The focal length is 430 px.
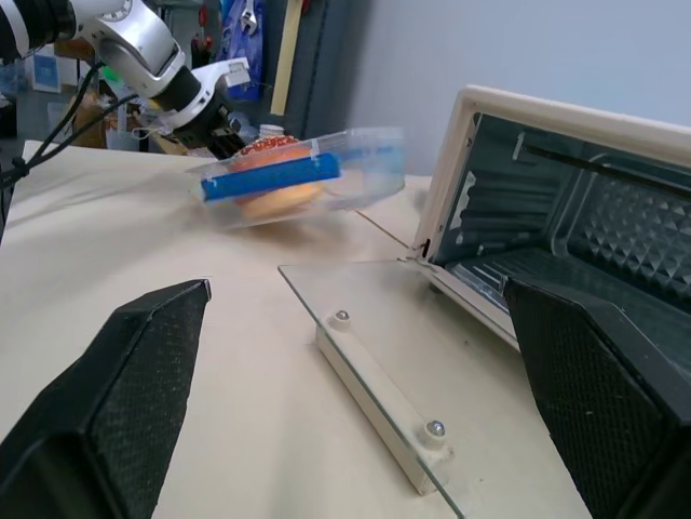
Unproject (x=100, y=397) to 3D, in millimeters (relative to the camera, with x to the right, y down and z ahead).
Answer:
(-32, 19, 57)

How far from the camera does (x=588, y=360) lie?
70 millimetres

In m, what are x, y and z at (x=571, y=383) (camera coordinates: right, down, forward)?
(0.041, 0.022, 0.074)

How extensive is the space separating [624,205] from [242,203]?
1.259 ft

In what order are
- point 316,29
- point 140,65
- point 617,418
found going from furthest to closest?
point 316,29
point 140,65
point 617,418

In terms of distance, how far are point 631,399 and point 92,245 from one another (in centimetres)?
40.0

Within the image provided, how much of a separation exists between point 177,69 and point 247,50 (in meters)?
0.967

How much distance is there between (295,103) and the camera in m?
1.161

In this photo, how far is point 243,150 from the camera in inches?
17.02

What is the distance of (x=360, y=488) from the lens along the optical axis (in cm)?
20.6

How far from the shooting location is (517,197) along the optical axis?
42.2cm

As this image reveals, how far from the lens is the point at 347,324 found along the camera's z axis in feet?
0.921

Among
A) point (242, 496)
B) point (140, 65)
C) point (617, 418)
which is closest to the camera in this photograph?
point (617, 418)

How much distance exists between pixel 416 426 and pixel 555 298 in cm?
15.6

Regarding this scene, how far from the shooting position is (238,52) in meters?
1.241

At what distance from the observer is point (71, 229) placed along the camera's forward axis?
1.251 ft

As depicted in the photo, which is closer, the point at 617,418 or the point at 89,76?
the point at 617,418

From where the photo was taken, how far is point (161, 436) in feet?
0.240

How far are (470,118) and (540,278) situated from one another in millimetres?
159

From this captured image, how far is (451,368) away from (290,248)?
21.1 centimetres

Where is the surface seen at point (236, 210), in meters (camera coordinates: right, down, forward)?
(-0.099, -0.047, 0.413)

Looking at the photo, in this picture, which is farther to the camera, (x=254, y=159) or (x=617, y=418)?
(x=254, y=159)

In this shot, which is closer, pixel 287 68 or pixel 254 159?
pixel 254 159
